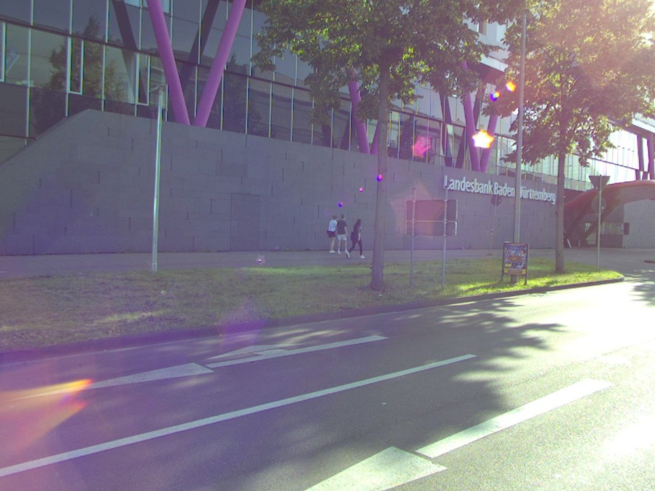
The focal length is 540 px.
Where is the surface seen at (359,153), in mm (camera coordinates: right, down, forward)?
(1638, -4547, 27914)

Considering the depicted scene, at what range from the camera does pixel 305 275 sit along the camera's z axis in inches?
601

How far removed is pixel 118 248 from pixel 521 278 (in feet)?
44.7

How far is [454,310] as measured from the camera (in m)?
10.7

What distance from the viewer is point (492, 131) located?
121 feet

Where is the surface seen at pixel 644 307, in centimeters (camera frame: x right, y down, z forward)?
(655, 124, 1173)

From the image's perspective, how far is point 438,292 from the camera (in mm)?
12696

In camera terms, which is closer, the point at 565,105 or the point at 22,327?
the point at 22,327

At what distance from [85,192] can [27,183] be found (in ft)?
6.28

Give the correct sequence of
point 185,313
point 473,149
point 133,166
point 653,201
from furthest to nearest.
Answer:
point 653,201
point 473,149
point 133,166
point 185,313

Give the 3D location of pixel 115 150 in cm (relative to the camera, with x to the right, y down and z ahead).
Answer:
(-769, -330, 1920)

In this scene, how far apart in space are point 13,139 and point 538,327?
20.2 meters

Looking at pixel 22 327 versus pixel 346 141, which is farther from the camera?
pixel 346 141

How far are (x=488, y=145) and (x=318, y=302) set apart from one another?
2948 cm

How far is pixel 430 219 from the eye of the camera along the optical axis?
1367cm

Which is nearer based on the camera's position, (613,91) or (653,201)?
(613,91)

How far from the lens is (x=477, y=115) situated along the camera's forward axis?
37.4 meters

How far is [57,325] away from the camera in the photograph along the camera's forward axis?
24.2 ft

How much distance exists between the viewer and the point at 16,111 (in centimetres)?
1883

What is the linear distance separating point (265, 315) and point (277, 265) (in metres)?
8.14

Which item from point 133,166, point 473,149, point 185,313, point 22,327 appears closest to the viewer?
point 22,327

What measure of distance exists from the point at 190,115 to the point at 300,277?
39.1 feet

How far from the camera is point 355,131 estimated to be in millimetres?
29953
